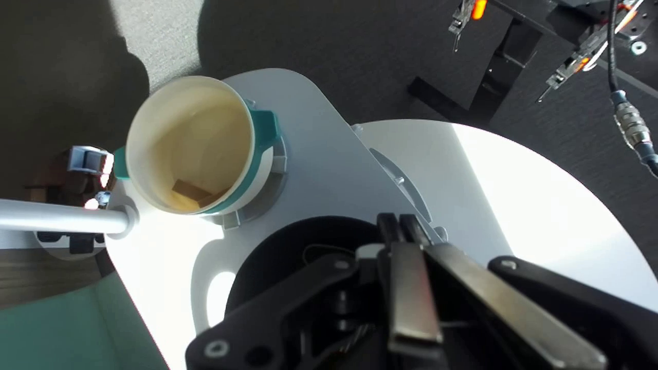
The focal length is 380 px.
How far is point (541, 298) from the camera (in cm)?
11.1
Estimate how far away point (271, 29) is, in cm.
177.9
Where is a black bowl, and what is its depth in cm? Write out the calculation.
Position in the image: (286, 260)
Opposite edges: (234, 280), (365, 221)
Size in pixels = sqrt((365 - 234)^2 + (280 - 221)^2) = 144 px
Actual size: about 11.0 cm
Distance from the camera = focal length * actual size / size in pixels = 380 * 11.0 / 144 = 29.0 cm
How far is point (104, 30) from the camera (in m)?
1.96
